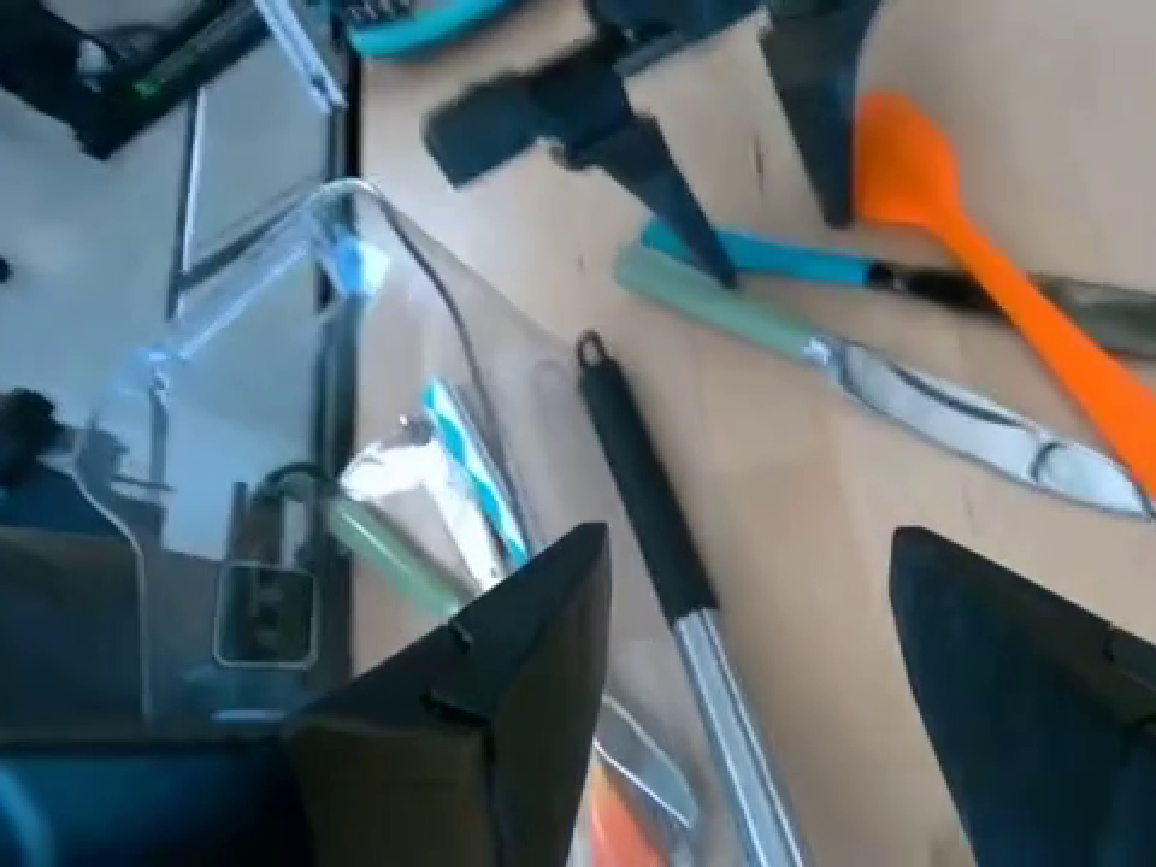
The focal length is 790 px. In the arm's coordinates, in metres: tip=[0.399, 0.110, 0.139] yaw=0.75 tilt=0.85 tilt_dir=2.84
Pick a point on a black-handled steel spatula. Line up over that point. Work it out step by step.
Black-handled steel spatula: at (651, 521)
Spot straight below the gripper: (966, 642)
Offset right in the image ~ -0.097 m
Offset up in the image ~ 0.044 m
Image right, in the arm's axes = (cos(yaw), sin(yaw)) = (cos(0.75), sin(0.75)) = (0.732, 0.682)
Image up, in the arm's axes = (-sin(yaw), cos(yaw)) = (-0.682, 0.732)
Move = offset right * image right + offset up * image up = -0.097 * (0.732, 0.682) + 0.044 * (-0.682, 0.732) = (-0.101, -0.034) m
Goal = tip + move = (0.399, 0.110) + (-0.101, -0.034) = (0.298, 0.076) m
Distance to move = sqrt((-0.101)**2 + (-0.034)**2) = 0.107 m
Lined up before the move (within 0.02 m)? 0.107 >= 0.02, so no
